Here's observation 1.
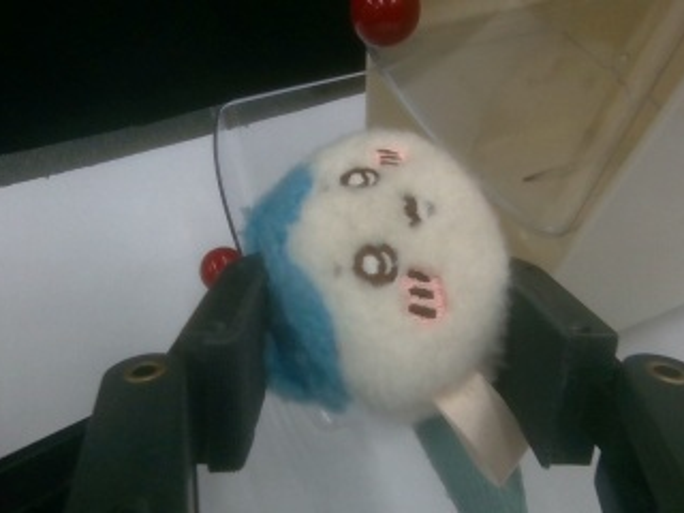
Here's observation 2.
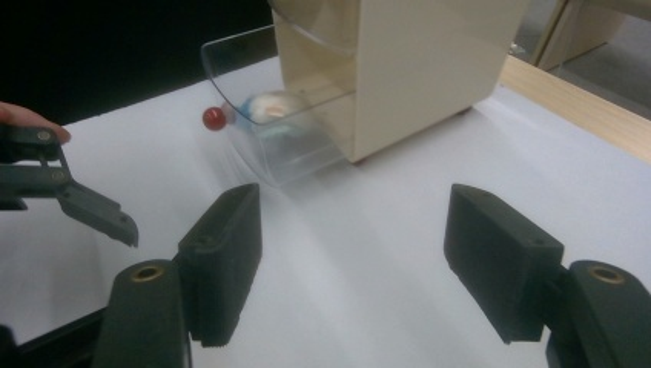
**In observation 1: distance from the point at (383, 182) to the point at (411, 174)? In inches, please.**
approximately 0.2 inches

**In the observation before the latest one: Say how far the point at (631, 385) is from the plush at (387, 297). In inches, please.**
approximately 1.4 inches

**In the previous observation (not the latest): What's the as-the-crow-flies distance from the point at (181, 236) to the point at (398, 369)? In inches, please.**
approximately 8.3 inches

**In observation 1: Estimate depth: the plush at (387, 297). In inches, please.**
approximately 2.8 inches

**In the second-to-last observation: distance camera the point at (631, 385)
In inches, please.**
approximately 2.4 inches

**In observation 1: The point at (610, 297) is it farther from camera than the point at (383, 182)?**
yep

